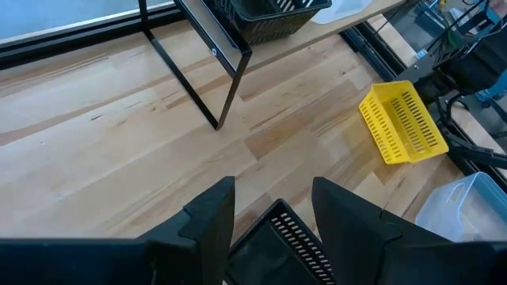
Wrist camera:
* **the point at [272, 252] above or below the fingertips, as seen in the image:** below
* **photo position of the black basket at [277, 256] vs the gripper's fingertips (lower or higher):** lower
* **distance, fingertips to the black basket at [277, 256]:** 26.7 cm
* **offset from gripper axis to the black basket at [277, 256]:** 1.9 cm to the right; 20.2 cm down
